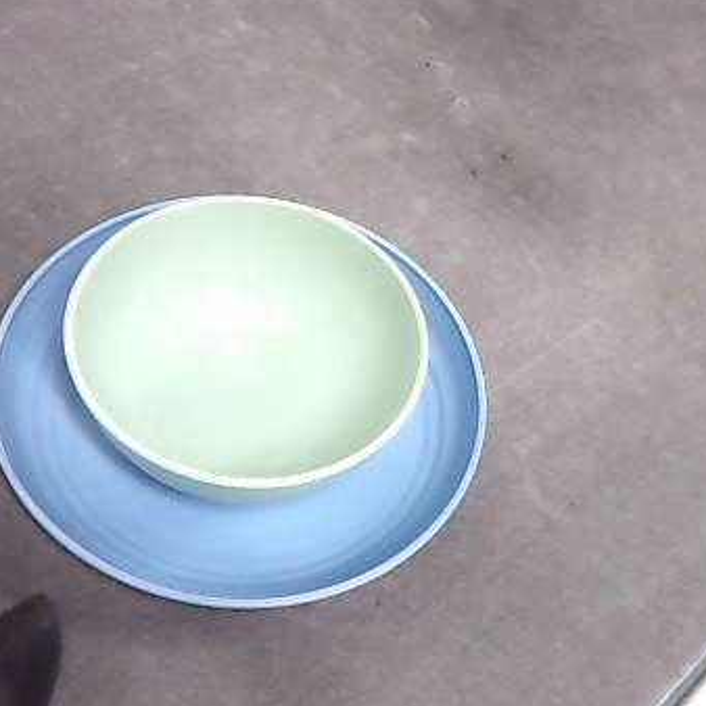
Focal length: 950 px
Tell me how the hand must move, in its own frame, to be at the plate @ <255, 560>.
6.3 cm left, then 12.0 cm down, then 21.6 cm forward
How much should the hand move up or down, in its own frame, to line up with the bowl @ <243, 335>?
5.5 cm down
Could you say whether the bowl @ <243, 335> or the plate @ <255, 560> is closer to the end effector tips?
the plate
